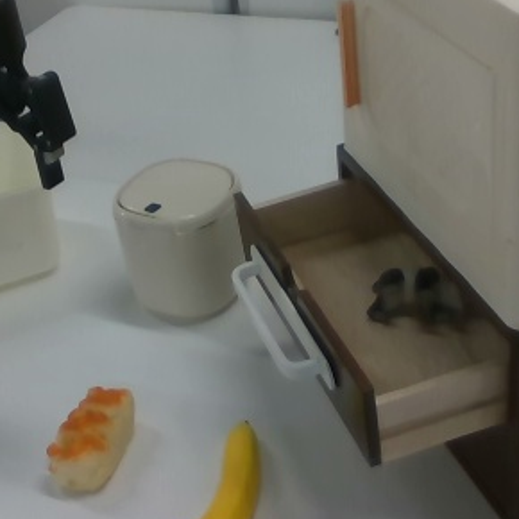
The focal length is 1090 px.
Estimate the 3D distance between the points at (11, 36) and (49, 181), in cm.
12.7
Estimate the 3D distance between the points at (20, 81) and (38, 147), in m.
0.06
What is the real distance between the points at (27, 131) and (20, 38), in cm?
7.7
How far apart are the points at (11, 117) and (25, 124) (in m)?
0.01
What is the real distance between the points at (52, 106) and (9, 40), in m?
0.06
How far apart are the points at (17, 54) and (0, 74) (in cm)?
2.1
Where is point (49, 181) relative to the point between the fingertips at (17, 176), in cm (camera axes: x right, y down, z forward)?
3.4, 0.7, -3.7
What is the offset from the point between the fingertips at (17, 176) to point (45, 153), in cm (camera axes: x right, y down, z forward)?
3.3, -1.6, -5.3
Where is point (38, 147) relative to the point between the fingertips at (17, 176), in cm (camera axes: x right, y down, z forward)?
2.8, -2.0, -6.0
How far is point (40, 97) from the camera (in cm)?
88.0
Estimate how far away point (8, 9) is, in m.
0.88
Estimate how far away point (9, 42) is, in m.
0.89
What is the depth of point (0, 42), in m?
0.88
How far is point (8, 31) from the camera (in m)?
0.88
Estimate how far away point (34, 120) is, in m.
0.92
